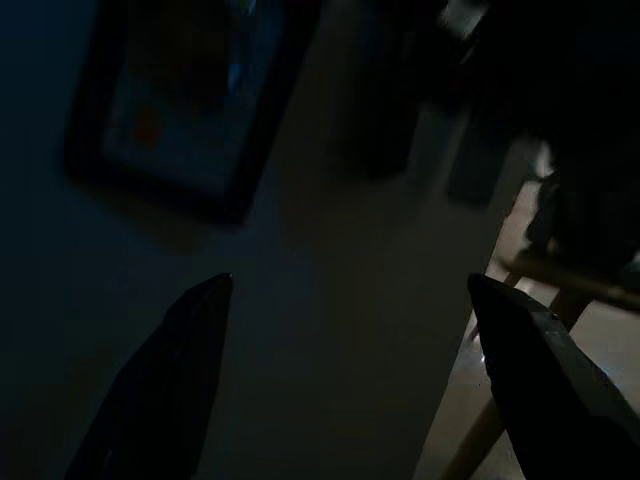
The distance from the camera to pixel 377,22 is 8.8 in.
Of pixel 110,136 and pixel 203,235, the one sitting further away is pixel 203,235.
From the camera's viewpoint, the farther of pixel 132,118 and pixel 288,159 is pixel 288,159.
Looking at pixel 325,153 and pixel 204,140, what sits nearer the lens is pixel 204,140.
